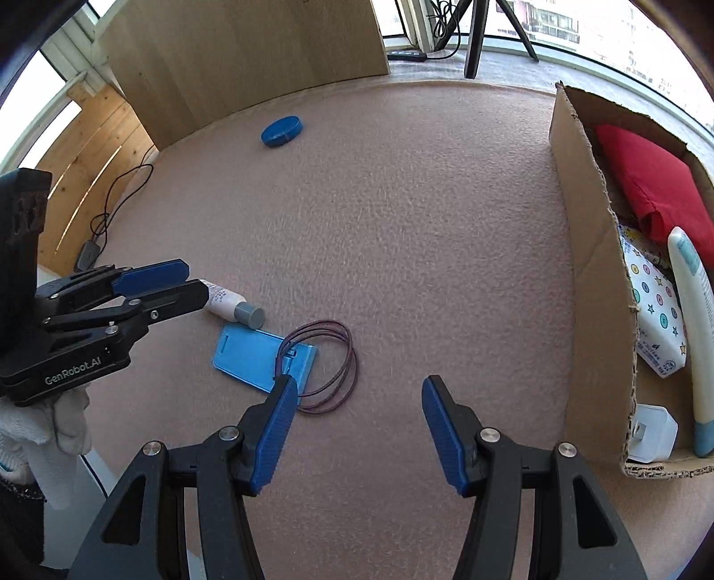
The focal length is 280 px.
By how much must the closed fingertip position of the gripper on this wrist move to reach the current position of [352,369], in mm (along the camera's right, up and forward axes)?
(-4, 3, 21)

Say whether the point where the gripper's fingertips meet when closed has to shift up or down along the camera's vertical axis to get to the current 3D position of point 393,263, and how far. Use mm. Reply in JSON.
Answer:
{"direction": "up", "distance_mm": 64}

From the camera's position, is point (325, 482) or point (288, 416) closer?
point (288, 416)

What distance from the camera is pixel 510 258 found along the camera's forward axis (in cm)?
14.6

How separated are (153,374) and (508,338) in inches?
10.94

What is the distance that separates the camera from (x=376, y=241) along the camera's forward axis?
17.5 centimetres

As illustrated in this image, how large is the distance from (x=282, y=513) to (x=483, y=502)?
13.4cm

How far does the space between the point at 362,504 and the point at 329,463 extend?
0.030 m

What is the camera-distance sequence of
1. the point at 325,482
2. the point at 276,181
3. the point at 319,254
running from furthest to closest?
the point at 276,181, the point at 319,254, the point at 325,482

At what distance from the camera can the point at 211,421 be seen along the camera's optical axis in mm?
162

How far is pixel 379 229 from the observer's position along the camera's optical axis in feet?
0.584

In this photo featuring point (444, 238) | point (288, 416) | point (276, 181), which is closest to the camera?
point (288, 416)

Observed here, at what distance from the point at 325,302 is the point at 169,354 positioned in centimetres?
15.2

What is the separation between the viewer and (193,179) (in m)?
0.296

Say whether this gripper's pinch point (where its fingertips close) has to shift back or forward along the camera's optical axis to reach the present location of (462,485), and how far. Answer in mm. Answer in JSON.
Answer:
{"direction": "back", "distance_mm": 69}

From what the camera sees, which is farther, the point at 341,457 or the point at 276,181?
the point at 276,181

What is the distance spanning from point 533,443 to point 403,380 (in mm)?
81

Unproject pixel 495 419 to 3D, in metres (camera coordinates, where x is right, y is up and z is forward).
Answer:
(0.070, -0.056, 0.120)

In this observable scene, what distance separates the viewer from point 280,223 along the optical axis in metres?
0.207

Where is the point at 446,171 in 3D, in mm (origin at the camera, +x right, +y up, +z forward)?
(66, 104, 182)

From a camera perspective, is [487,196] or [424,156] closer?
[487,196]

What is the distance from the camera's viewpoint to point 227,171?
0.270 m

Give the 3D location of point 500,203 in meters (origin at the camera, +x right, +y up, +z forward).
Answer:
(0.098, 0.073, 0.160)

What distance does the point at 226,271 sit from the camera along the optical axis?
206 millimetres

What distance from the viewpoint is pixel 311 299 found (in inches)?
6.82

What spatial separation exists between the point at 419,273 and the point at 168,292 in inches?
5.70

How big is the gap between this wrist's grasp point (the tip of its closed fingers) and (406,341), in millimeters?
37
